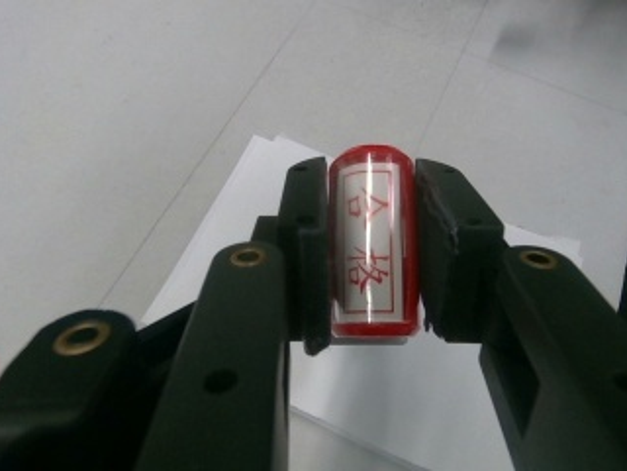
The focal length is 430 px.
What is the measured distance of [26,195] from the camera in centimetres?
20.2

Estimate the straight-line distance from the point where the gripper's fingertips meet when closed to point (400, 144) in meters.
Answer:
0.116

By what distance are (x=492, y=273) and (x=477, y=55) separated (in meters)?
0.196

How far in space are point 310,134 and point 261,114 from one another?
0.028m

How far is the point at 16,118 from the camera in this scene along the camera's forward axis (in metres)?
0.219

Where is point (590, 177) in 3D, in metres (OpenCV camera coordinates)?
(0.138, -0.029, 0.202)

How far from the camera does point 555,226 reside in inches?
7.55

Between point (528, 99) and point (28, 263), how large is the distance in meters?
0.255

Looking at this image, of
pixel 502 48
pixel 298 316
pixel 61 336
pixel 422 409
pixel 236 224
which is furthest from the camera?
pixel 502 48

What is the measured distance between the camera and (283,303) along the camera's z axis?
2.72 inches

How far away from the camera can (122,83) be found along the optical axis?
0.227 meters

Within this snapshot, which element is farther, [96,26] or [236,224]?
[96,26]

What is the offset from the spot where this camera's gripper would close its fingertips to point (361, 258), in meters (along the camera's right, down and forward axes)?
(0.000, 0.010, -0.007)

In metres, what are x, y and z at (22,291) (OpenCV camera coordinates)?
(-0.121, 0.023, 0.185)

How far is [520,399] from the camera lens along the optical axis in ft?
0.232

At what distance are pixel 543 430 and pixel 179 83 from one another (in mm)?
223

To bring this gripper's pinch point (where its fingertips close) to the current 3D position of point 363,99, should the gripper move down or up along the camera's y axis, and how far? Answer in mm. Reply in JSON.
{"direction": "up", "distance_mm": 67}

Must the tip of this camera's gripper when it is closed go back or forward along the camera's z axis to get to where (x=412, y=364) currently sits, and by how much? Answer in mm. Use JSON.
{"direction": "forward", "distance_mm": 58}

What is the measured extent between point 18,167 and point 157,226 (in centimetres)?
7.6

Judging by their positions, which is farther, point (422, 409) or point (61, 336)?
point (422, 409)

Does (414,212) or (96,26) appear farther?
(96,26)

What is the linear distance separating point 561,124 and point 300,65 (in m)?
0.142

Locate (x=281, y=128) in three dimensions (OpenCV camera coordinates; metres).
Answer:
(-0.016, -0.053, 0.214)

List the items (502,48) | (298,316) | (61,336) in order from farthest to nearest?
(502,48) > (298,316) > (61,336)

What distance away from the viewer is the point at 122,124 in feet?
0.710

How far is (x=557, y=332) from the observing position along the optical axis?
5.9 centimetres

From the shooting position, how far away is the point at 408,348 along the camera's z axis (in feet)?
0.549
